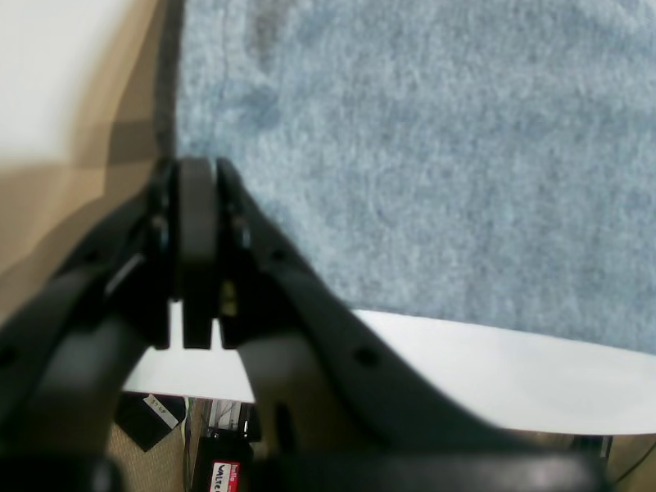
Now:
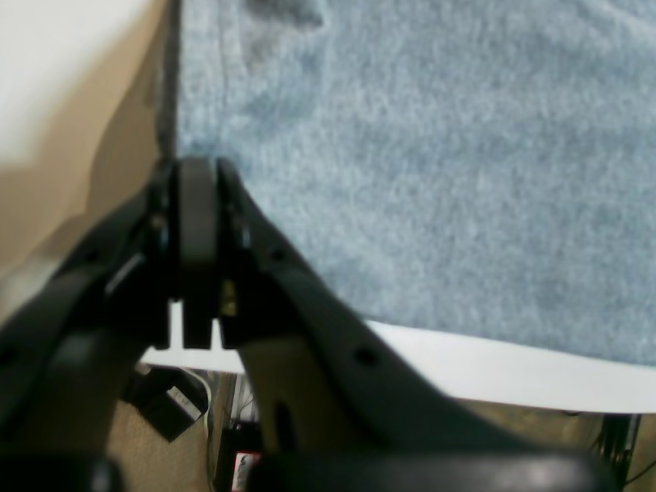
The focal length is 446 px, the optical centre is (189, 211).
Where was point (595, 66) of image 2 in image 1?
[625, 44]
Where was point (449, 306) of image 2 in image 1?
[483, 297]
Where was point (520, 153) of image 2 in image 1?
[557, 132]
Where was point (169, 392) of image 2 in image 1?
[146, 400]
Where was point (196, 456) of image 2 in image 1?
[172, 465]
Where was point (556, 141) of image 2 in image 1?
[592, 120]
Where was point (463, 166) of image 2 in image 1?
[499, 146]
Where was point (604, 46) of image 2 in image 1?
[632, 24]
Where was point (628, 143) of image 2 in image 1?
out of view
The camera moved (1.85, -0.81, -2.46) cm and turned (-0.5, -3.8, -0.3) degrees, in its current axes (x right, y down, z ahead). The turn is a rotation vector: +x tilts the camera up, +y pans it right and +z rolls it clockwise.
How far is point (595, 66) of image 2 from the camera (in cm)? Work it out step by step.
Same point in image 1: (625, 44)
Lens distortion: too large to triangulate
Depth by eye ≈ 21.7 cm
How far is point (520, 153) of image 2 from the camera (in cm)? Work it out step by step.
Same point in image 1: (557, 132)
Lens distortion: small
With the camera's turn undone = (557, 132) rotated by (0.5, 3.8, 0.3) degrees = (611, 125)
Disparity in x = 611 - 520 = 91 px
Pixels from centre = 611 - 189 = 422 px
Depth = (focal length * move right - pixels from centre * move ahead) / disparity = (446 * 1.85 - 422 * (-2.46)) / 91 = (825.1 - (-1038.12)) / 91 = 1863.22 / 91 = 20.5 cm
